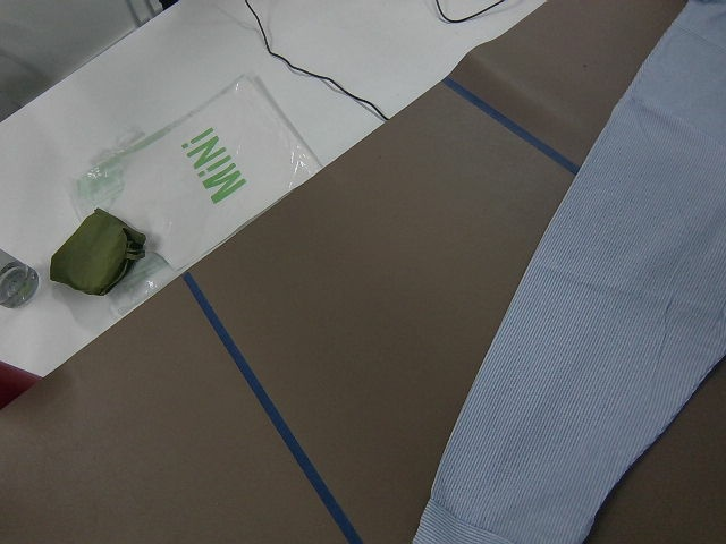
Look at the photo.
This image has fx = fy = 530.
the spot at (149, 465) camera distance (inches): 20
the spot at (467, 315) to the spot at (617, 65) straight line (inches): 14
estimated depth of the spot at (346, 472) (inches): 19
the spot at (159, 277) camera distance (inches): 30
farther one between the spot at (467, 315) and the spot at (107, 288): spot at (107, 288)
